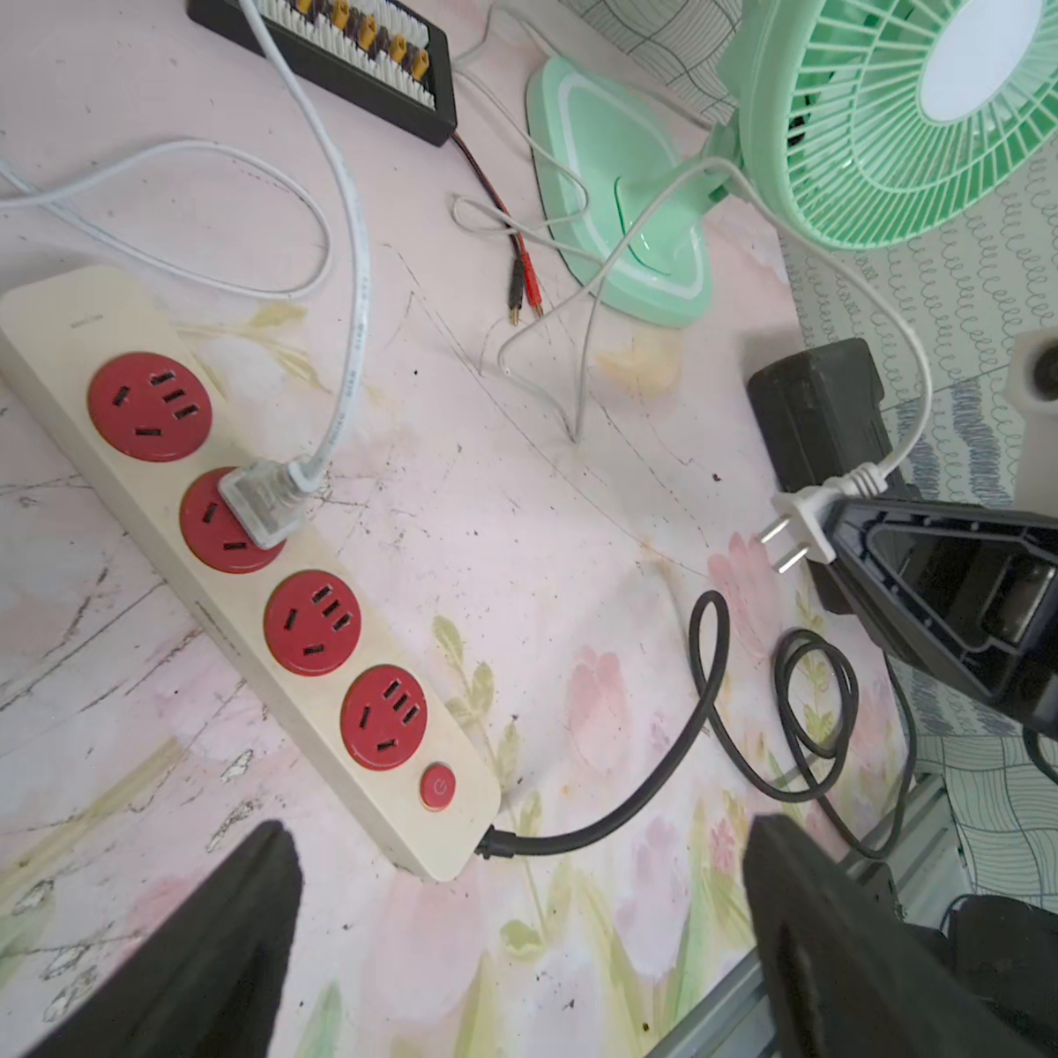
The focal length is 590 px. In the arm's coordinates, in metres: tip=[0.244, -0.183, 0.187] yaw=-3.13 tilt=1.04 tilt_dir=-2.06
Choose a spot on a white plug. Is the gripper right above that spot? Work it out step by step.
White plug: pixel (257, 502)
Where the gripper would land: (230, 811)
Offset right in the picture ≈ -0.021 m (as if seen from straight overhead; perspective puts the point's pixel right of the landing spot)
Offset up in the picture ≈ 0.091 m
Picture right, in the arm's axes = (cos(yaw), sin(yaw)) = (cos(-3.13), sin(-3.13)) = (-1.000, -0.012)
Picture up, in the arm's axes = (-sin(yaw), cos(yaw)) = (0.012, -1.000)
Move = offset right * picture right + offset up * picture up = -0.021 * (-1.000, -0.012) + 0.091 * (0.012, -1.000) = (0.022, -0.091) m
New position = tip + move = (0.244, -0.183) + (0.022, -0.091) = (0.266, -0.274) m
Length of the move = sqrt(0.022^2 + (-0.091)^2) = 0.094 m
Lined up (within 0.02 m)? 0.094 >= 0.02, so no
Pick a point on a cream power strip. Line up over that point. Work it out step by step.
Cream power strip: pixel (56, 311)
Where the gripper would land: (230, 811)
Offset right in the picture ≈ -0.087 m
Offset up in the picture ≈ 0.143 m
Picture right, in the arm's axes = (cos(yaw), sin(yaw)) = (cos(-3.13), sin(-3.13)) = (-1.000, -0.012)
Picture up, in the arm's axes = (-sin(yaw), cos(yaw)) = (0.012, -1.000)
Move = offset right * picture right + offset up * picture up = -0.087 * (-1.000, -0.012) + 0.143 * (0.012, -1.000) = (0.089, -0.142) m
New position = tip + move = (0.244, -0.183) + (0.089, -0.142) = (0.333, -0.325) m
Length of the move = sqrt(0.089^2 + (-0.142)^2) = 0.168 m
Already lined up (within 0.02 m)? 0.168 >= 0.02, so no
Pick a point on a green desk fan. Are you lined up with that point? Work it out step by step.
Green desk fan: pixel (925, 110)
Where the gripper would land: (230, 811)
Offset right in the picture ≈ 0.239 m
Offset up in the picture ≈ 0.319 m
Picture right, in the arm's axes = (cos(yaw), sin(yaw)) = (cos(-3.13), sin(-3.13)) = (-1.000, -0.012)
Picture up, in the arm's axes = (-sin(yaw), cos(yaw)) = (0.012, -1.000)
Move = offset right * picture right + offset up * picture up = 0.239 * (-1.000, -0.012) + 0.319 * (0.012, -1.000) = (-0.235, -0.322) m
New position = tip + move = (0.244, -0.183) + (-0.235, -0.322) = (0.009, -0.505) m
Length of the move = sqrt((-0.235)^2 + (-0.322)^2) = 0.399 m
Lined up (within 0.02 m)? 0.399 >= 0.02, so no
